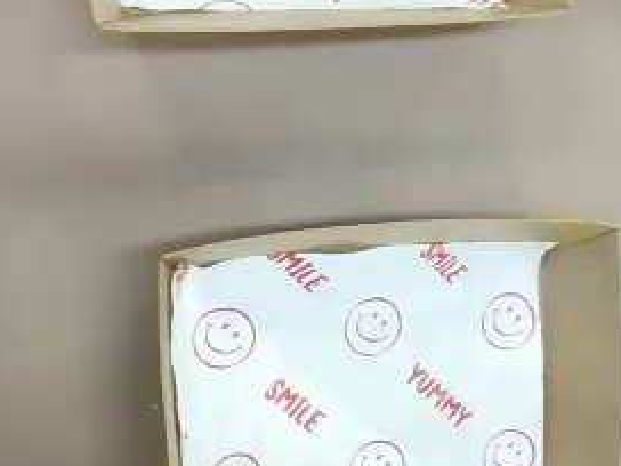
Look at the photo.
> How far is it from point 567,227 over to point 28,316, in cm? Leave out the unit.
15.7
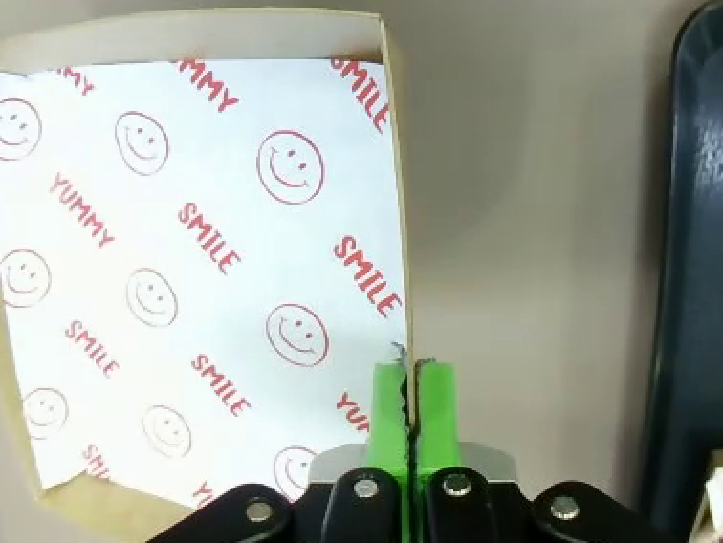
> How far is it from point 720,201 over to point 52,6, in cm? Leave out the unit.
36.6
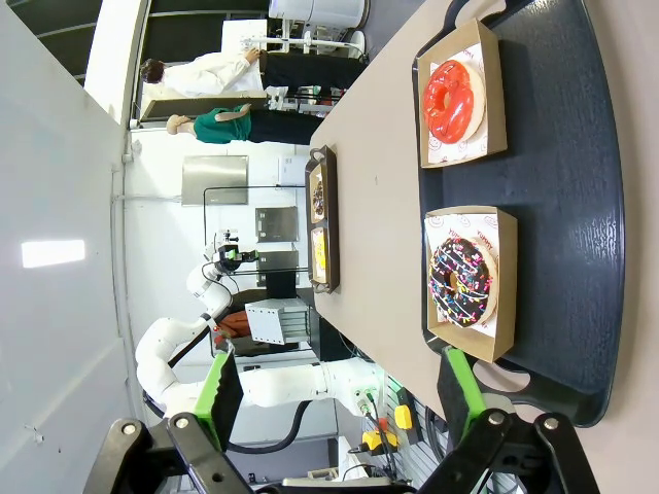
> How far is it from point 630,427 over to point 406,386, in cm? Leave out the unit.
41.5
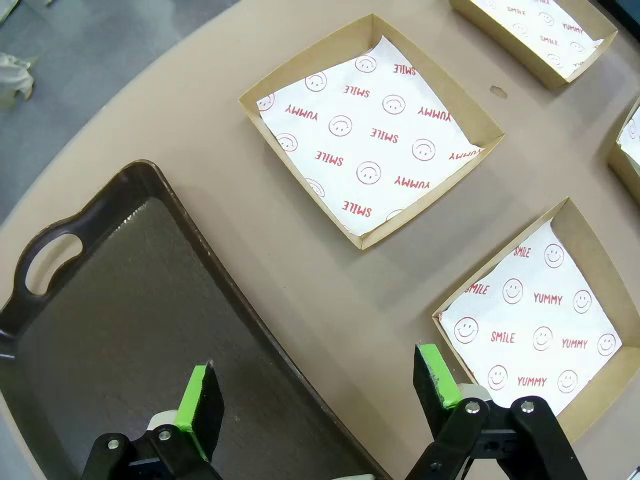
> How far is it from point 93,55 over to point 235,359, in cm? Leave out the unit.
155.6
